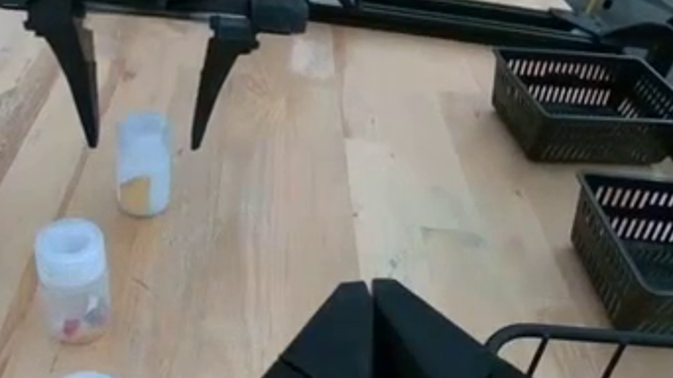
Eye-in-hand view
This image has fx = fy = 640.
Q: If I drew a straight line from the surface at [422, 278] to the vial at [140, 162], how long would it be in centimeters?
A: approx. 18.9 cm
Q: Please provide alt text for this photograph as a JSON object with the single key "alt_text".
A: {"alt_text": "A robotic workspace with small translucent containers on the left, dark slotted baskets on the right and black gripper fingers above the surface."}
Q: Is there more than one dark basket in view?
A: Yes, there is.
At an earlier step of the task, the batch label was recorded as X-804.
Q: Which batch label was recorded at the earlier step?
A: X-804
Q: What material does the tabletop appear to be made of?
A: The tabletop appears to be made of light-coloured wood.
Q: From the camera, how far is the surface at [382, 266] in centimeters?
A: approx. 40.9 cm
